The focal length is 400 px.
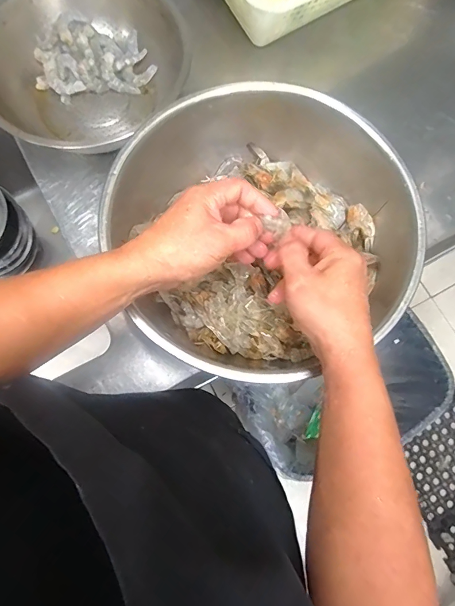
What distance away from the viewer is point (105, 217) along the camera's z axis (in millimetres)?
410

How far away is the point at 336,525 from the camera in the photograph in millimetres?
284

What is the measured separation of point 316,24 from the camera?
593 mm

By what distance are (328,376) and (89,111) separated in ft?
1.66

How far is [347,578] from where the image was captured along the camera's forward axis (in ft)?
0.87

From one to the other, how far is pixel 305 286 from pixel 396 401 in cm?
71.0

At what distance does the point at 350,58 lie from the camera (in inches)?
24.29

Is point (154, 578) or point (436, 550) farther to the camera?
point (436, 550)

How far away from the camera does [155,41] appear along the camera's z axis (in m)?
0.56

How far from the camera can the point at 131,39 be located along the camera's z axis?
570 millimetres

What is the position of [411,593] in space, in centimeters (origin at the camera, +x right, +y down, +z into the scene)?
(11.5, 18.3, 25.1)

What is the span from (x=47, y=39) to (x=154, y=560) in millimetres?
649

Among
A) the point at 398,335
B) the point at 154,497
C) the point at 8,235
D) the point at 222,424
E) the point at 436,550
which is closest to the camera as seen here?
the point at 154,497

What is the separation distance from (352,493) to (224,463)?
0.10 m

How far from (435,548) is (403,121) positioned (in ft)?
3.90

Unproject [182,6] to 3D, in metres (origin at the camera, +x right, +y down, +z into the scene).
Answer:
(-0.071, -0.468, 0.632)

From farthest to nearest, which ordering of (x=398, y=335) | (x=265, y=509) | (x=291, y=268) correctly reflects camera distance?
(x=398, y=335), (x=291, y=268), (x=265, y=509)

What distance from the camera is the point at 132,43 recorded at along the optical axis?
572 mm

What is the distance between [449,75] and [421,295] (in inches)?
34.35

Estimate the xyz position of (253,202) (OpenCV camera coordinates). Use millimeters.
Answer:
(23, -91, 365)

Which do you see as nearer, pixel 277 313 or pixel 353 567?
pixel 353 567

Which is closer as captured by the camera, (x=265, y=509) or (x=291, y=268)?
(x=265, y=509)

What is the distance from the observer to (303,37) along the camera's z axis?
1.967 ft
